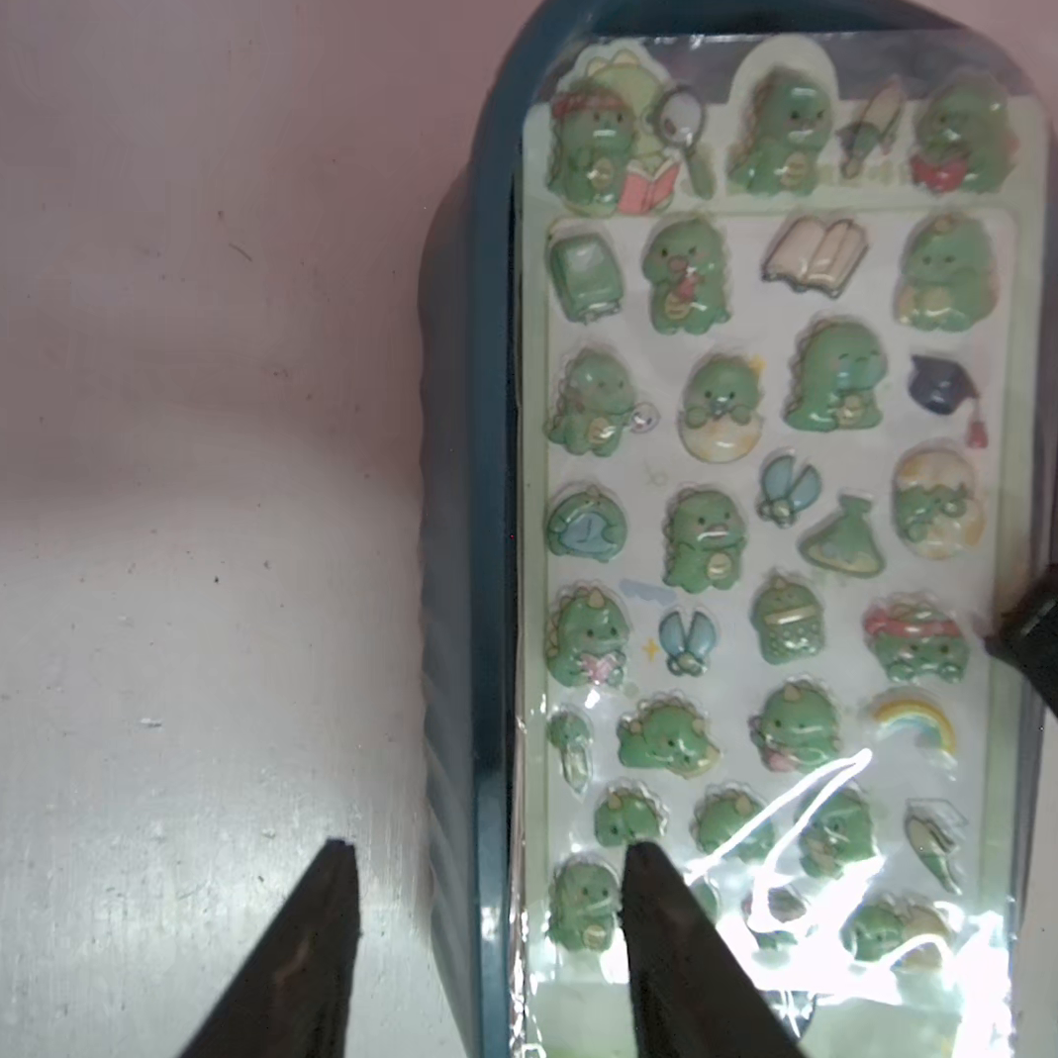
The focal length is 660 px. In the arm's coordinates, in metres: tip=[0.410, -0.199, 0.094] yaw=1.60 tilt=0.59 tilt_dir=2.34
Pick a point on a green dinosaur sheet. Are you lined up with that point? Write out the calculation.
Green dinosaur sheet: pixel (764, 439)
Going straight down, the gripper lands at: (347, 705)
Error right in the image ~ 0.070 m
Error up in the image ~ 0.060 m
Image right, in the arm's axes = (cos(yaw), sin(yaw)) = (cos(1.60), sin(1.60)) = (-0.029, 1.000)
Image up, in the arm's axes = (-sin(yaw), cos(yaw)) = (-1.000, -0.029)
Move = error right * image right + error up * image up = 0.070 * (-0.029, 1.000) + 0.060 * (-1.000, -0.029) = (-0.062, 0.068) m
New position = tip + move = (0.410, -0.199) + (-0.062, 0.068) = (0.348, -0.131) m
Length of the move = sqrt((-0.062)**2 + 0.068**2) = 0.092 m
Lined up (within 0.02 m)? 0.092 >= 0.02, so no
